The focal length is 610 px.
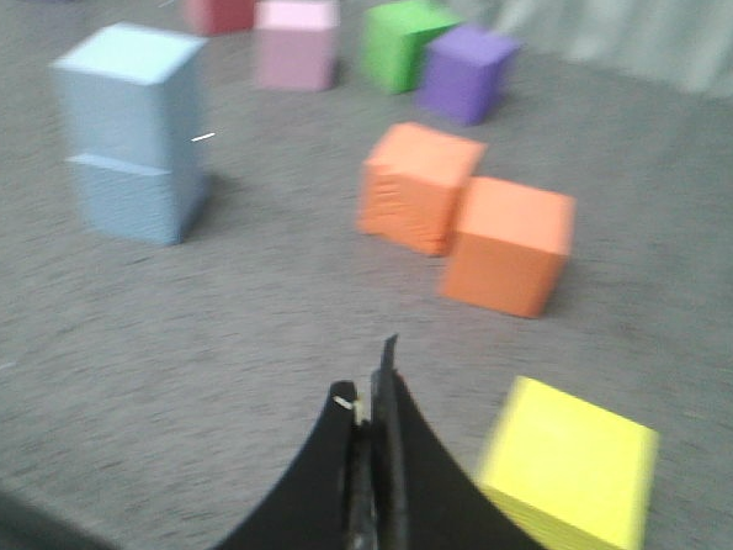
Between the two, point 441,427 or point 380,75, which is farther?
point 380,75

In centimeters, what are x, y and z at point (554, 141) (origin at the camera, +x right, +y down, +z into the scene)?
(17.2, -12.2, 55.7)

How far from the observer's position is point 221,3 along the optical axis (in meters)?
0.627

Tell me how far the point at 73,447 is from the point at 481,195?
26.8 cm

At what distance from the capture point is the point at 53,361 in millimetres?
333

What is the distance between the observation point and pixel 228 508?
287mm

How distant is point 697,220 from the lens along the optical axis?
0.493 meters

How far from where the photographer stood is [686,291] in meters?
0.430

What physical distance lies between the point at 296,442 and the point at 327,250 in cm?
14.7

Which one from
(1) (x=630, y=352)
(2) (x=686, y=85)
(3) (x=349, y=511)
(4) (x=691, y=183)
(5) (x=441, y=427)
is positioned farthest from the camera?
(2) (x=686, y=85)

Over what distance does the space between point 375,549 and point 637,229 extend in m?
0.431

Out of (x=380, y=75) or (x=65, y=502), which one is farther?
(x=380, y=75)

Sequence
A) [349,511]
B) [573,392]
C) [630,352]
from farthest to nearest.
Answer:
[630,352], [573,392], [349,511]

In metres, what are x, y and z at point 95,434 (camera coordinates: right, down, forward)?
(-0.136, 0.080, 0.306)

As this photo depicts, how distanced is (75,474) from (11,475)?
0.029 metres

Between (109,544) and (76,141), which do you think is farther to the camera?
(76,141)

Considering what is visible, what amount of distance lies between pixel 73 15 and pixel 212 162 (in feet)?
0.985

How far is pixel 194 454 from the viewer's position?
304mm

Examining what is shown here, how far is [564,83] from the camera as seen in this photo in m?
0.642

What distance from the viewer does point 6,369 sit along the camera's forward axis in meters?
0.327

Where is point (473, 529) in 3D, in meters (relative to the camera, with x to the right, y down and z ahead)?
(0.012, 0.028, 0.069)

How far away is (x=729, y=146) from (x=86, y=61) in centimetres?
55.8

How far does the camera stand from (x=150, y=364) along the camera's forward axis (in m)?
0.338
